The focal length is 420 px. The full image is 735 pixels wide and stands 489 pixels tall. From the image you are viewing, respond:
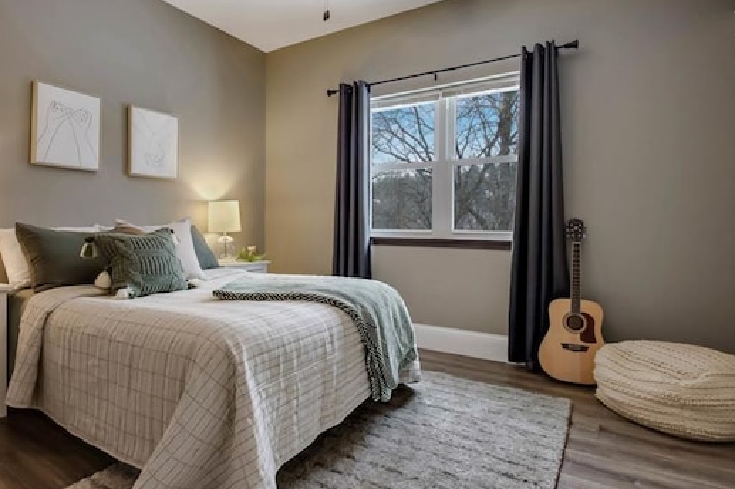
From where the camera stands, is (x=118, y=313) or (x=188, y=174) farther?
(x=188, y=174)

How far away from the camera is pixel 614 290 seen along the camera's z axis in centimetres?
292

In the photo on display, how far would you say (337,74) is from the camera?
3.86 m

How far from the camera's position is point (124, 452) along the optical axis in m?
1.52

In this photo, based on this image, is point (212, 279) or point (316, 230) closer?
point (212, 279)

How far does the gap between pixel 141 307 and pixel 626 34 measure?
129 inches

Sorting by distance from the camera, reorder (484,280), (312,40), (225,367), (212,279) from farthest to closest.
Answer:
(312,40) → (484,280) → (212,279) → (225,367)

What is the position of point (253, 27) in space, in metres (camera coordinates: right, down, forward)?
(-1.04, -1.97, 3.68)

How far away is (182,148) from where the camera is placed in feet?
11.2

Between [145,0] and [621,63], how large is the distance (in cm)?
342

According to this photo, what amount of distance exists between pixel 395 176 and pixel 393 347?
1886 millimetres

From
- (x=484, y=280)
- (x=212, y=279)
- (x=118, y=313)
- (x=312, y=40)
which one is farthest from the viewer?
(x=312, y=40)

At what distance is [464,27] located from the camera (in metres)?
3.32

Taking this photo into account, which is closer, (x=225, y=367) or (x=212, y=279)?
(x=225, y=367)

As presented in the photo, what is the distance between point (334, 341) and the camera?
1.81m

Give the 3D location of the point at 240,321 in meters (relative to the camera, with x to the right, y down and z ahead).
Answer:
(-0.46, 0.28, 1.50)

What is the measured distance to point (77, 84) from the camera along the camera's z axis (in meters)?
2.65

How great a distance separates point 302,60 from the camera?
4048 millimetres

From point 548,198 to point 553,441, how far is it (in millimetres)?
1555

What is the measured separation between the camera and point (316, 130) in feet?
13.1

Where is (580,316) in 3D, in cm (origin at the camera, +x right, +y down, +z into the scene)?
(133, 45, 279)

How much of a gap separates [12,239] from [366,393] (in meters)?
2.16

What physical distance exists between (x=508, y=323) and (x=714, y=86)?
1901mm
